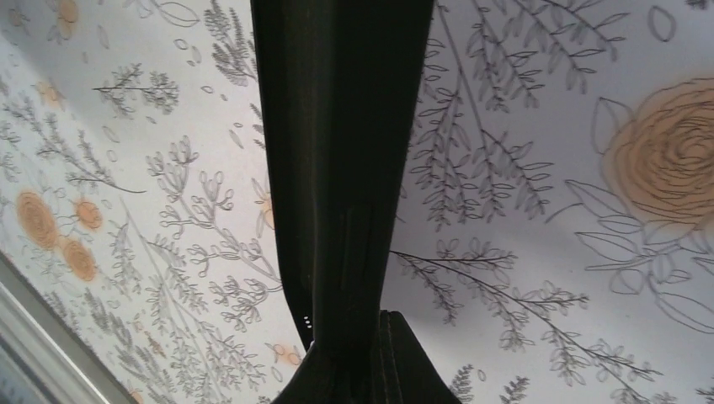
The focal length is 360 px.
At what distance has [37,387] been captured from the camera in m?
0.300

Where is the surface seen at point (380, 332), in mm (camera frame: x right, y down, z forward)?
(5, 28, 79)

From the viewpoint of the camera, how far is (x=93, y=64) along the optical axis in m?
0.172

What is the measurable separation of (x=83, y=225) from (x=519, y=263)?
23.8cm

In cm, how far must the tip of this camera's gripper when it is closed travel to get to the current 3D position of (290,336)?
9.1

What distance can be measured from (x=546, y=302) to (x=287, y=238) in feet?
0.324

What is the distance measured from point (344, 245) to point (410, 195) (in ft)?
0.232

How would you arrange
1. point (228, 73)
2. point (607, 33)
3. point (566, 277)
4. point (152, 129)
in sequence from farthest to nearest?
point (152, 129) → point (228, 73) → point (566, 277) → point (607, 33)

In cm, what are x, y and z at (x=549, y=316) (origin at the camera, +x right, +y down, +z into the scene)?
(6.6, 3.8, 12.4)

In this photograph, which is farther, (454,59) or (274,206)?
(274,206)

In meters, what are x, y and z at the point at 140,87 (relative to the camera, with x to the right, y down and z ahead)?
(-0.101, -0.054, 0.165)

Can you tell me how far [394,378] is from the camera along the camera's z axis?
63mm

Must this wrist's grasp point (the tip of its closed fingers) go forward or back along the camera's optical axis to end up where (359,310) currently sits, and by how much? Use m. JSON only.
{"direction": "back", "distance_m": 0.025}

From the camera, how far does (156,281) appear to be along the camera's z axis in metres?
0.203

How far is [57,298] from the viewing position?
0.251m

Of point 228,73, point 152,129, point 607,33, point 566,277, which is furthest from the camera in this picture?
point 152,129

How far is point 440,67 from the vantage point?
0.376ft

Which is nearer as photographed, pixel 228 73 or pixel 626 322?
pixel 626 322

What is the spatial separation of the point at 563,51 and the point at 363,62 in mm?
85

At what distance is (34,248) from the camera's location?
24.4 centimetres

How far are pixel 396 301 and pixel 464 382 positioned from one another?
0.042 meters

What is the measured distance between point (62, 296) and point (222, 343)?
14.1 cm

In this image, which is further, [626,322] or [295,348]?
[295,348]

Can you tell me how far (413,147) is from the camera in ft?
0.411

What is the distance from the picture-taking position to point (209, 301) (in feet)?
0.625

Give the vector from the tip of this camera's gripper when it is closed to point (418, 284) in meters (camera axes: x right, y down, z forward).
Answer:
(0.021, -0.003, 0.045)

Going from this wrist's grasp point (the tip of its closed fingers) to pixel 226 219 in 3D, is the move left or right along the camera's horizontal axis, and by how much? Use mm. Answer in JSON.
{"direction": "left", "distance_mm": 64}
